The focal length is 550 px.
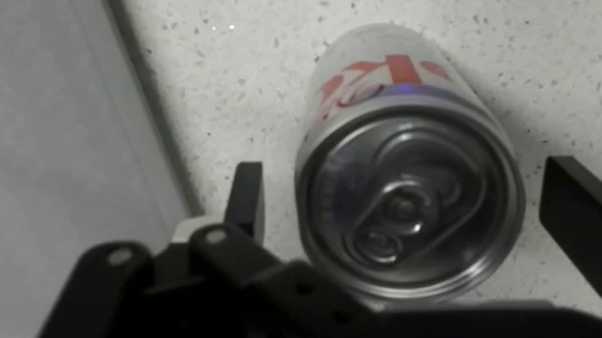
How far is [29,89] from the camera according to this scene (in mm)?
235

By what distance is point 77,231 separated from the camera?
0.865 feet

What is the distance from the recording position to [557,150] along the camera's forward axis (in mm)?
233

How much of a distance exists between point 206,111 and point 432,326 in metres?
0.17

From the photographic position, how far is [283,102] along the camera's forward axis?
9.15 inches

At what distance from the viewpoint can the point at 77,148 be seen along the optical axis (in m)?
0.25

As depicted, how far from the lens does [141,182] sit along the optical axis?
0.25m

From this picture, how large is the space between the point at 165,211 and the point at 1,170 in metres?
0.08

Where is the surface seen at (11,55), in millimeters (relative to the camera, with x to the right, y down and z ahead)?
(-122, -48, 230)

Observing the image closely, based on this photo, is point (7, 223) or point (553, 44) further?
point (7, 223)

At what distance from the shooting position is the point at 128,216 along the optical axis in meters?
0.26

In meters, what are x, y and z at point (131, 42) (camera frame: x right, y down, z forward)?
(-0.070, -0.052, 0.226)

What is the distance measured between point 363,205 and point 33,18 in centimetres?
16.5

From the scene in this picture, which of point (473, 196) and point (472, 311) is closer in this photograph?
point (472, 311)

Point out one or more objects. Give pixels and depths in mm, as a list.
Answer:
- silver can (406, 165): 136 mm

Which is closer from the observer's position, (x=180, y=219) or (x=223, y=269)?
(x=223, y=269)

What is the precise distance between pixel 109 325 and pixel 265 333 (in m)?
0.03

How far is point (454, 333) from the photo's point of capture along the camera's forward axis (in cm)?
9.1
